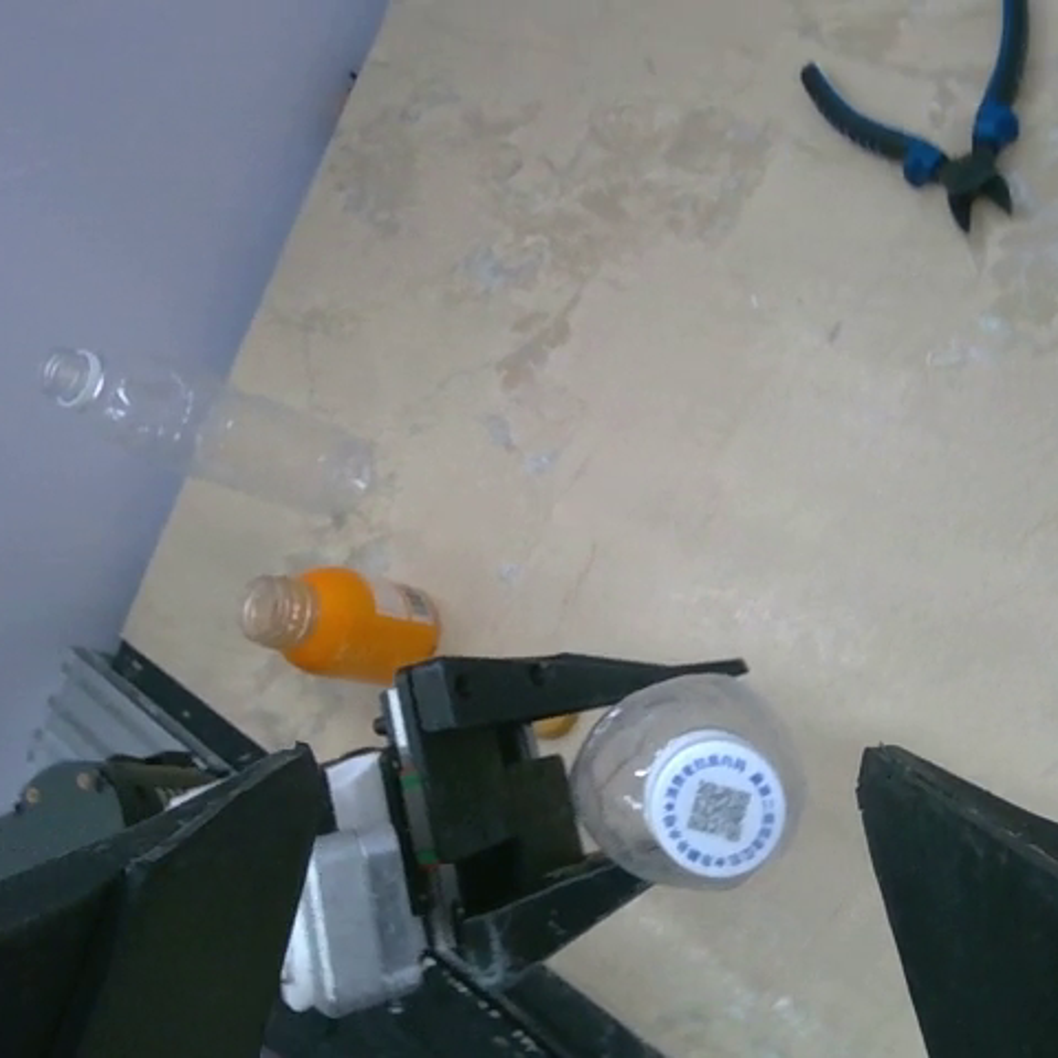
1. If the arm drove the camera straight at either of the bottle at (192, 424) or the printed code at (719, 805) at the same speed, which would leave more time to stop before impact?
the bottle
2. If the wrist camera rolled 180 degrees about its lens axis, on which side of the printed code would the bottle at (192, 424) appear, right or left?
right
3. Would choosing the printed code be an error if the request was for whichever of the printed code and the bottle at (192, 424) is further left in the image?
yes
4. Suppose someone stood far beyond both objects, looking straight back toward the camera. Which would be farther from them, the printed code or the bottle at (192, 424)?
the printed code
